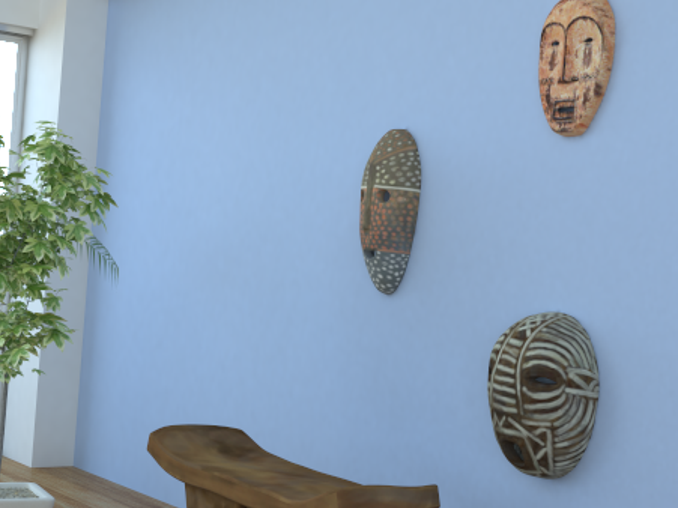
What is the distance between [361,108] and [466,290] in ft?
2.76

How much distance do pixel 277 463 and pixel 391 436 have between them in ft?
1.74

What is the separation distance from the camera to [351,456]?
4437 mm

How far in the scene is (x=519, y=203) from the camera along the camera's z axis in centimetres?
385

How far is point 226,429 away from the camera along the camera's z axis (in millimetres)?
4119

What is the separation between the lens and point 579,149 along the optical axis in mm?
3667

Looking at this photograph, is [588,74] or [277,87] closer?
[588,74]

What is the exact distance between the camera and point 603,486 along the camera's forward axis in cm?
351

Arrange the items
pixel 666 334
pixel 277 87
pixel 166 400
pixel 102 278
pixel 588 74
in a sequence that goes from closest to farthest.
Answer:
pixel 666 334 → pixel 588 74 → pixel 277 87 → pixel 166 400 → pixel 102 278

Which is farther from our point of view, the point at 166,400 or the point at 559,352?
the point at 166,400

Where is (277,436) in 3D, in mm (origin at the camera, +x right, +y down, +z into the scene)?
(-220, 657, 4802)

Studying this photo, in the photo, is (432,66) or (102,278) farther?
(102,278)

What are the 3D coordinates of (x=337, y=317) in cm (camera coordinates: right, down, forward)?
(0, 22, 455)

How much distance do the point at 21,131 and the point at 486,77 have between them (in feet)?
10.0

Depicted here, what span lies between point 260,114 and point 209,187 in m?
0.44

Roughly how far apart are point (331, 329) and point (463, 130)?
909 millimetres

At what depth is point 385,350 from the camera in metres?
4.32

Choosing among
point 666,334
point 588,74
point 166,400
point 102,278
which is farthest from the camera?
point 102,278

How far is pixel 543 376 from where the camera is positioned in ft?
11.5

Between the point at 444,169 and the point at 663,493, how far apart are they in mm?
1281

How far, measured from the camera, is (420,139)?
425 centimetres

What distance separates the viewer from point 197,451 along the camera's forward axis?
3.91 m

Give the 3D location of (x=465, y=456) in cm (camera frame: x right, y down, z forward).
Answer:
(38, 61, 397)
